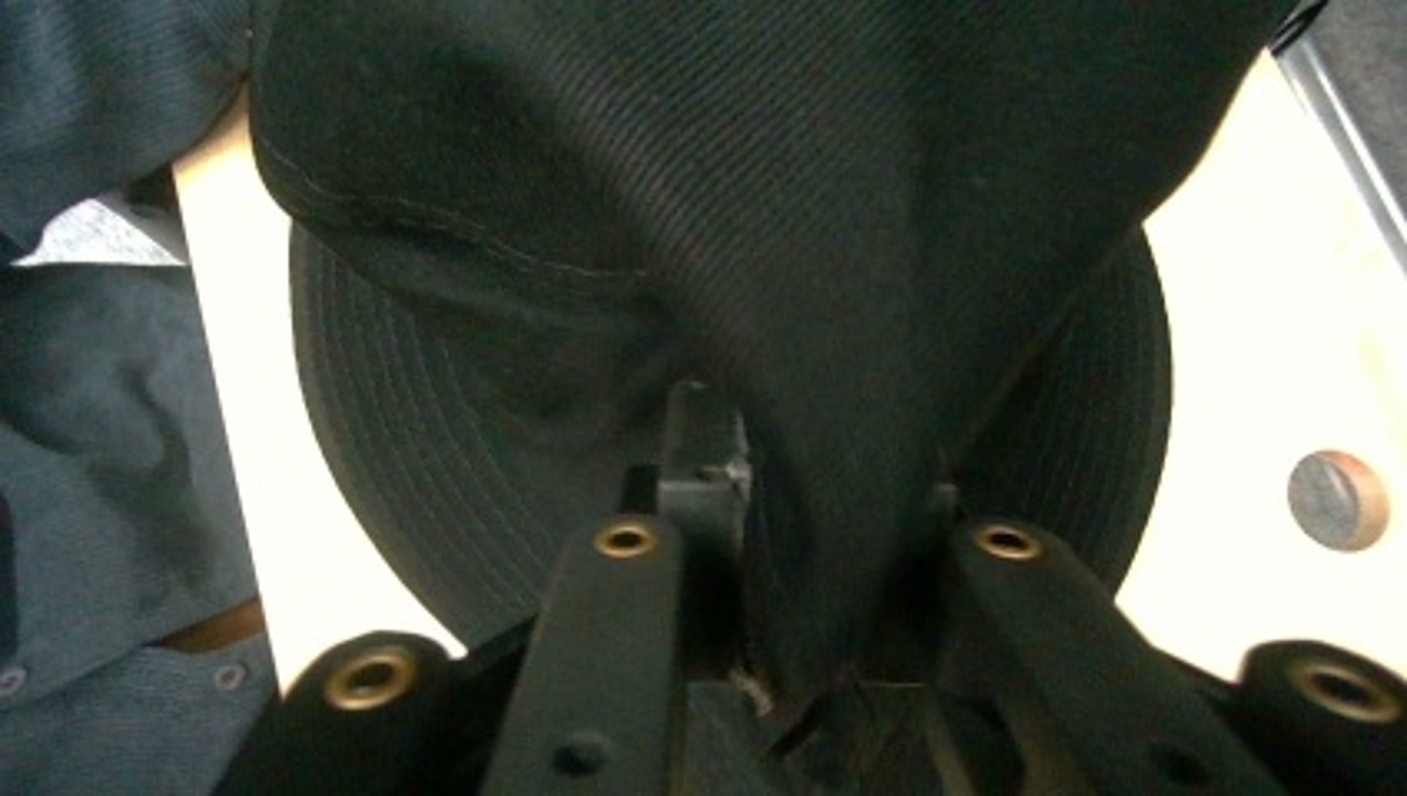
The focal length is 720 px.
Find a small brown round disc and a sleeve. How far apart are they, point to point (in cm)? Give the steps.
Small brown round disc: at (1338, 499), depth ~ 35.2 cm
Sleeve: at (101, 449), depth ~ 36.5 cm
Difference across the image ~ 62.0 cm
Depth difference = 36.5 - 35.2 = 1.3 cm
Distance = sqrt(difference across the image**2 + depth difference**2) = sqrt(62.0**2 + 1.3**2) = 62.0 cm
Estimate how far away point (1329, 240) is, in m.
0.376
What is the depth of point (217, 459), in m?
0.386
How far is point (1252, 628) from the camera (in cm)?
34.2
